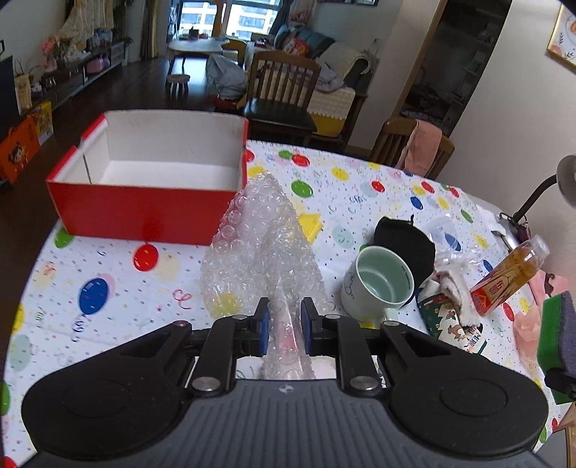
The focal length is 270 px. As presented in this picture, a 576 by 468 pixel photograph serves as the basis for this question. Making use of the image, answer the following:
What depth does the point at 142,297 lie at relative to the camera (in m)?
0.296

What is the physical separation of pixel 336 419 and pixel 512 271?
478 mm

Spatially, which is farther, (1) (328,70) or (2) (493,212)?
(1) (328,70)

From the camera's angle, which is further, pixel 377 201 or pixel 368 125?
pixel 368 125

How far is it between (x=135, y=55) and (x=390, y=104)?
3901 mm

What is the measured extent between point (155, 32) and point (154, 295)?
15.875ft

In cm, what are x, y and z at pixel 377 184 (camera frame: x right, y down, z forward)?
(21.5, -13.1, 59.3)

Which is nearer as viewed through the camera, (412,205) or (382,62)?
(412,205)

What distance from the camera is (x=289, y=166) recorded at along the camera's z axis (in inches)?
21.71

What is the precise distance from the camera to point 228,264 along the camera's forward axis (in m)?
0.175

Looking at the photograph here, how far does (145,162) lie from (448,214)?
0.714 m

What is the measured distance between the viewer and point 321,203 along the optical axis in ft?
1.623

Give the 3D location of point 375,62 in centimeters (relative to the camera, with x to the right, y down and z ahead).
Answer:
(70.4, -138.0, 167.6)

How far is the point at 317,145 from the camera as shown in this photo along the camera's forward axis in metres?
2.136

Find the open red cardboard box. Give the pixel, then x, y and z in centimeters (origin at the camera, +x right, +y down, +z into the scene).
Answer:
(140,212), at (-18.0, -3.5, 30.3)

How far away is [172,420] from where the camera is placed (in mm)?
46

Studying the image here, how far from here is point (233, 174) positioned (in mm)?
488

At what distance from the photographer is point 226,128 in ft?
1.448
